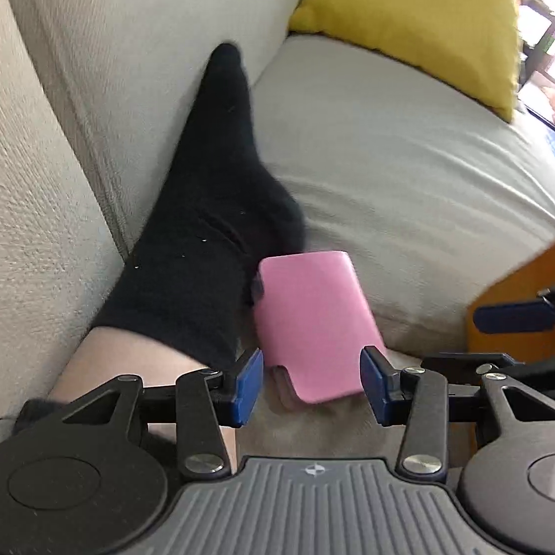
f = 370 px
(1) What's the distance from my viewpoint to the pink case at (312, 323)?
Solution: 20.8 centimetres.
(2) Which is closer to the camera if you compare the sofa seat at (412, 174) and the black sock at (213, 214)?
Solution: The black sock.
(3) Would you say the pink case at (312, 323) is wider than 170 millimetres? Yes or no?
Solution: No.
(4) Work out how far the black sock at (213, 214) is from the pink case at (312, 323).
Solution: 8.4 centimetres.
